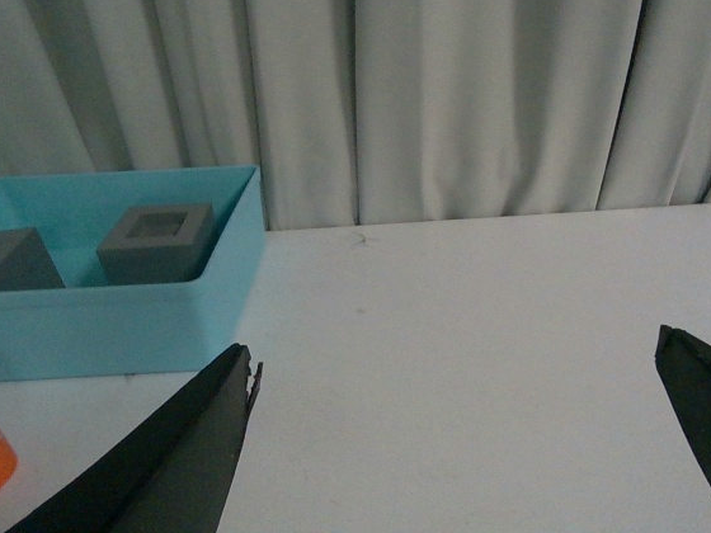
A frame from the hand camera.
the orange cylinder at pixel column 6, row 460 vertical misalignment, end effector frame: Down: 25 cm.
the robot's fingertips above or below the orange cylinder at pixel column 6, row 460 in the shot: Above.
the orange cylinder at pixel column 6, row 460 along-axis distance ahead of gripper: 16 cm.
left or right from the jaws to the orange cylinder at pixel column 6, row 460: Left.
